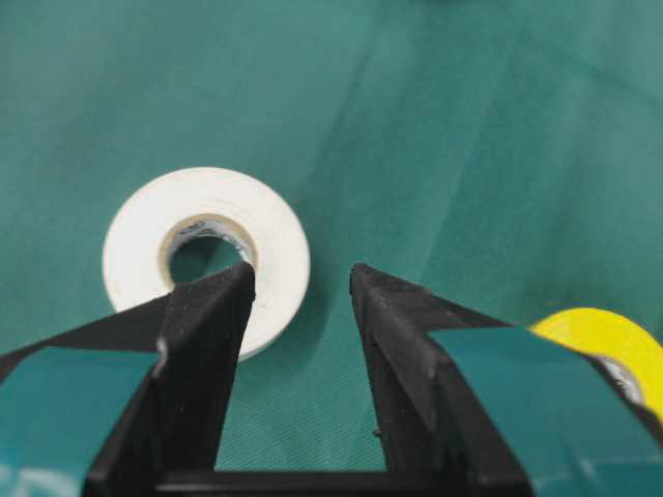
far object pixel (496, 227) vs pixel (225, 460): Pixel (496, 227).
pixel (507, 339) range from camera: 0.096m.
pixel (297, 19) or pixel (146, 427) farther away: Pixel (297, 19).
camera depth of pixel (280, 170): 0.290m.
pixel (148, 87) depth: 0.292m.
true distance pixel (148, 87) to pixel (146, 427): 0.237m.
